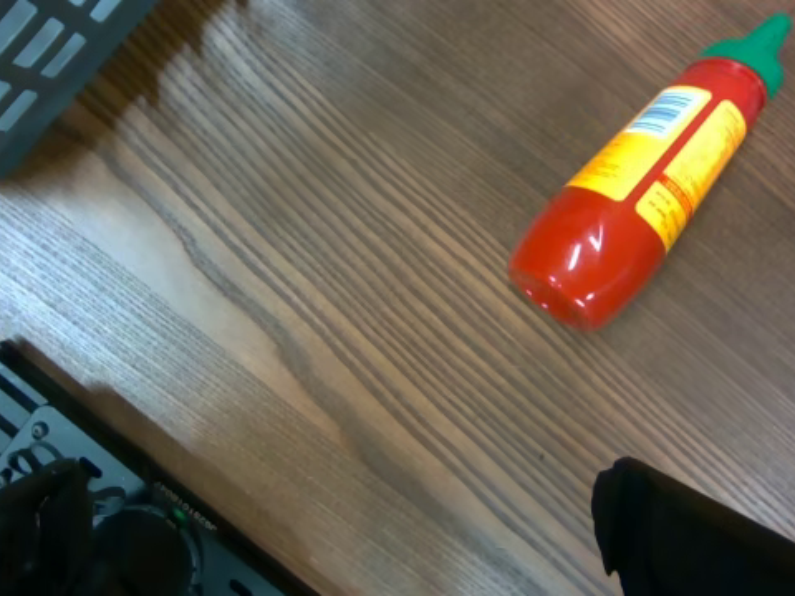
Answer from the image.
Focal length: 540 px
- Left or right of the claw is the bottle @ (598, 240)?
- Right
- Question for the scene: gripper goes 7.6 cm ahead in its facing direction — is the bottle still beyond it? (Y/N)
- Y
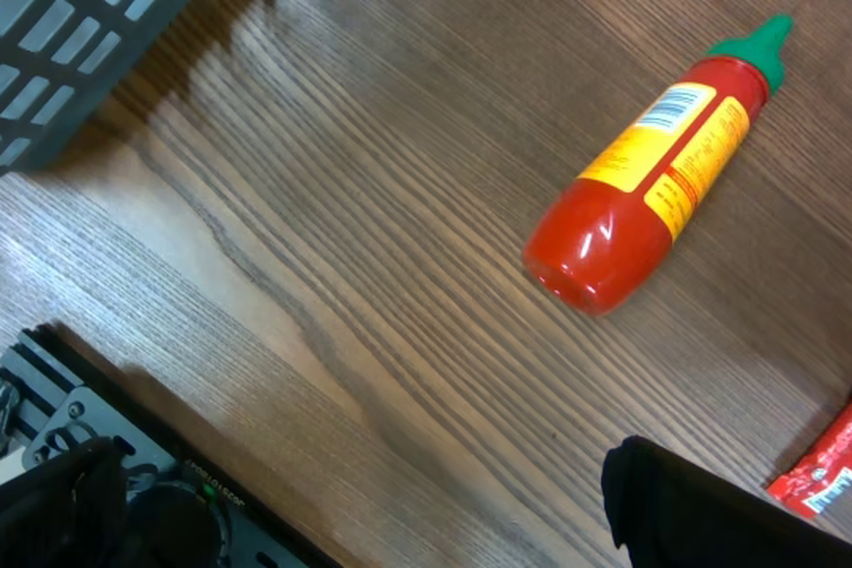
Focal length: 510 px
- Left or right of the claw is the red stick packet?
- Right
- Question for the scene: gripper goes 9.5 cm ahead in its facing direction — is the bottle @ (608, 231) still beyond it? (Y/N)
- Y
